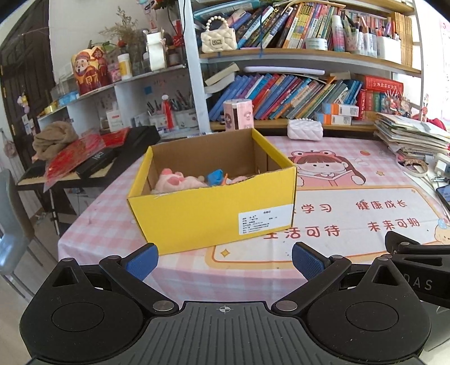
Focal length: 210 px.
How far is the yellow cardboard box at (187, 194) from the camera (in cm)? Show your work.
Actual span ≈ 23.9 cm
Edges: (128, 206), (296, 174)
Apparent span = √((296 - 128)² + (206 - 174)²) = 171 px
Distance = focal length × actual span / apparent span = 210 × 23.9 / 171 = 29.4 cm
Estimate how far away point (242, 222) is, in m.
0.317
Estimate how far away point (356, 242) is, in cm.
29.5
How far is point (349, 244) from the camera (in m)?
0.295
